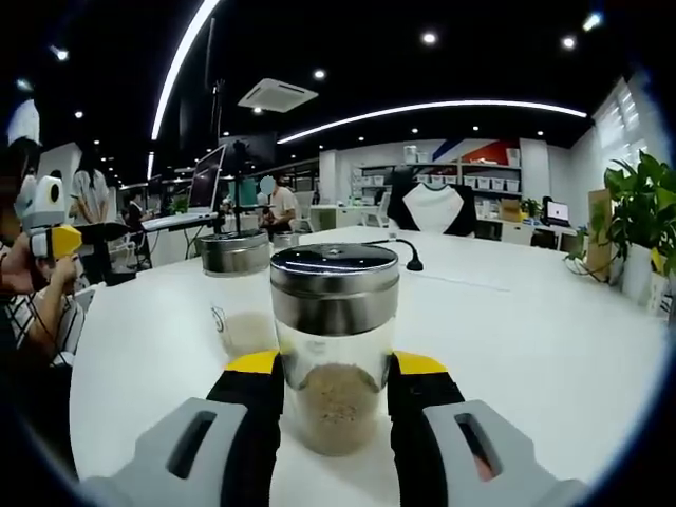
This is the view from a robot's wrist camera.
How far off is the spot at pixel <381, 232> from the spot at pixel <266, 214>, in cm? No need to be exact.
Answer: Approx. 179 cm.
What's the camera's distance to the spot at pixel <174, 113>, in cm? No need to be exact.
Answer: Approx. 250 cm.
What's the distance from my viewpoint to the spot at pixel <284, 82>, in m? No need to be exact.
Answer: Approx. 2.23 m.
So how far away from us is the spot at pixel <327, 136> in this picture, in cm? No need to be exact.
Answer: Approx. 579 cm.
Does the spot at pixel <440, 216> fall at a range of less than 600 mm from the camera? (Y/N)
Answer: N.
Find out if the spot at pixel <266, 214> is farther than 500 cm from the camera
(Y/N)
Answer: N.
